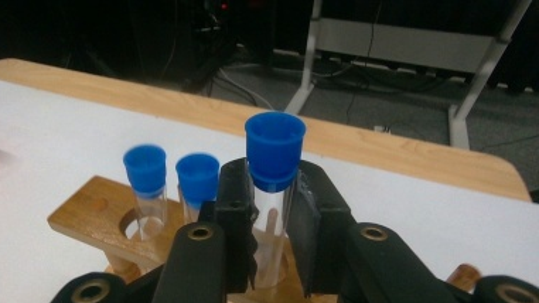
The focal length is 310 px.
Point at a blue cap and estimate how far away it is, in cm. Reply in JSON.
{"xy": [275, 129], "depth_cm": 7.6}
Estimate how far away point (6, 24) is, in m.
1.185
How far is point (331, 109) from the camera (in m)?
1.582
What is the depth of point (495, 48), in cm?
121.6
